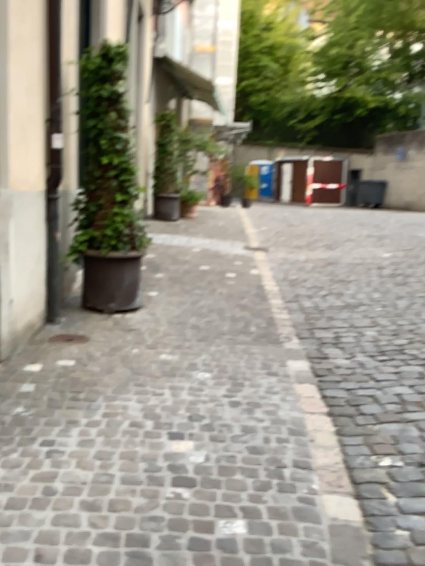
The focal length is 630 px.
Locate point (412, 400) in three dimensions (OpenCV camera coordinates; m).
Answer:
(1.18, 0.69, 3.70)

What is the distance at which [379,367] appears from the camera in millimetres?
4274

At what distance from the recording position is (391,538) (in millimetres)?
2368

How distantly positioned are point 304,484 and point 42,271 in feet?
8.34

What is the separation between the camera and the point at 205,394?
3.62 metres

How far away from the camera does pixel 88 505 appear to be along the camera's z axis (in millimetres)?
2453

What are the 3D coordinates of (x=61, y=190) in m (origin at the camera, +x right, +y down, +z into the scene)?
(-1.16, -0.71, 4.90)

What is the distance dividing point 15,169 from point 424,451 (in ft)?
9.35

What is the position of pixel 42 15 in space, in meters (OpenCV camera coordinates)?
(-1.16, -1.82, 4.40)

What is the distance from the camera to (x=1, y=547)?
2.16m

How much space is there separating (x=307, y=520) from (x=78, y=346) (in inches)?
91.1

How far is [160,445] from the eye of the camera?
2970 millimetres

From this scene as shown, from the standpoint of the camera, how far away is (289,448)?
3.05 m

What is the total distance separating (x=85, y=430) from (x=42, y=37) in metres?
2.81

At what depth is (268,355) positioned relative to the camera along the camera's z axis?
14.5 ft

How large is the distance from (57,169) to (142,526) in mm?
3180

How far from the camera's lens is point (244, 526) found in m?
2.38
